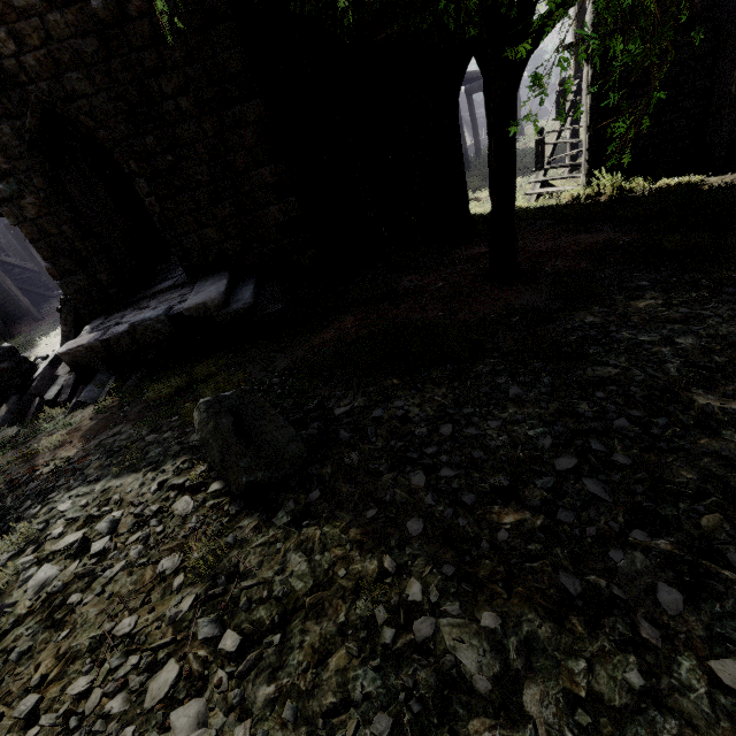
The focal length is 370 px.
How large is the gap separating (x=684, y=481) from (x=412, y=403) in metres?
2.41

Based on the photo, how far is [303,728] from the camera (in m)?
1.92

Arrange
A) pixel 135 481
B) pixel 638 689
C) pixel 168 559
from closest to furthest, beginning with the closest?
pixel 638 689
pixel 168 559
pixel 135 481

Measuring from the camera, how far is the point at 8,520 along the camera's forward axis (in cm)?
428

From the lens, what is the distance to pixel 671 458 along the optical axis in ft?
9.15

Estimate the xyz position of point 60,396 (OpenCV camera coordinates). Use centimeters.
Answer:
(-596, 55, 713)

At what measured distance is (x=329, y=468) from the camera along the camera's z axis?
3.61 metres

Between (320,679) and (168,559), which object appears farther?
(168,559)

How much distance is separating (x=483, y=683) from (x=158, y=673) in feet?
6.56

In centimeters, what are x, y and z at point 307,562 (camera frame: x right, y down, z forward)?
(-45, 146, 276)

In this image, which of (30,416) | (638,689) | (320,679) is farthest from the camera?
(30,416)

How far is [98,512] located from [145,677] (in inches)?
87.5

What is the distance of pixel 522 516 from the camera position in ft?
8.72

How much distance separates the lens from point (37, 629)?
2.85m

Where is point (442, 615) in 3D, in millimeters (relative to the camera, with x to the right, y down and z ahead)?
(448, 1497, 2223)

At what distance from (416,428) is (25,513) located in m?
4.61

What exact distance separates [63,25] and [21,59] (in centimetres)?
103

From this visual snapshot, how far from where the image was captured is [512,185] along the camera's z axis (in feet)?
19.0

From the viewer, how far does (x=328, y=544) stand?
285cm

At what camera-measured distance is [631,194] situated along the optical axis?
985cm

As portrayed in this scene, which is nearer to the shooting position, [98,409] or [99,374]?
[98,409]

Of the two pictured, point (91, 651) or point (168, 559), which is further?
point (168, 559)

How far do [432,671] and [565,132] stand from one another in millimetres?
32366
